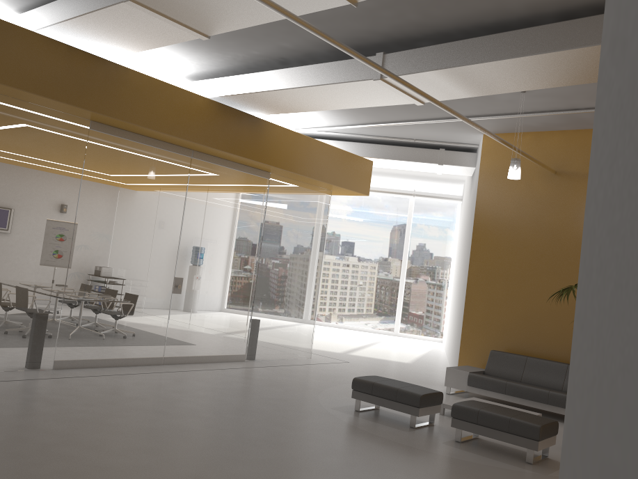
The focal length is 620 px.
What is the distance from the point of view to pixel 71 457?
4.86m

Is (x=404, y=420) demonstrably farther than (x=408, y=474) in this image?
Yes

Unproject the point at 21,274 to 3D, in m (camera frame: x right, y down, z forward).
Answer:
(-3.66, 0.43, 7.61)

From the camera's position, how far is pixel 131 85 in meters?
8.03

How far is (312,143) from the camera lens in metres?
10.8

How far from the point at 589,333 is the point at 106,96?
6.76m

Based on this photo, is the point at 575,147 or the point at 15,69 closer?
the point at 15,69

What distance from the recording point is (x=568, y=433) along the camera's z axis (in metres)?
2.87

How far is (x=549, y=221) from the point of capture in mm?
10141

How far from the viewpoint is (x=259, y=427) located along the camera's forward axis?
253 inches

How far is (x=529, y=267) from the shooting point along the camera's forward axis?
10276mm

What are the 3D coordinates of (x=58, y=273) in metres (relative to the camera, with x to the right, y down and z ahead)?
(-3.35, 0.44, 7.98)

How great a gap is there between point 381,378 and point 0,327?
4.72 meters

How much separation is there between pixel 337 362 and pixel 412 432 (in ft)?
16.0

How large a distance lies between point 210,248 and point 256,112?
2.28m

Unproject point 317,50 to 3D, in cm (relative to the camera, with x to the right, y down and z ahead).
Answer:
(-2, -244, 794)

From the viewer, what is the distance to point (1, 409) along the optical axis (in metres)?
5.92

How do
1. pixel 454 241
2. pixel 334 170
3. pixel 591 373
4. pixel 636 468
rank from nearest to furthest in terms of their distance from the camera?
pixel 636 468 < pixel 591 373 < pixel 334 170 < pixel 454 241

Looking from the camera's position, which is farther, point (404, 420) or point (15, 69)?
point (404, 420)

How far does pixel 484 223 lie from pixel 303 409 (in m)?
5.12

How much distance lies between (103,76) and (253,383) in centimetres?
457

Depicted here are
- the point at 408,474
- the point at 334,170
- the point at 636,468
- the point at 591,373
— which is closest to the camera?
the point at 636,468

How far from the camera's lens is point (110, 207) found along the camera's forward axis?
27.9ft
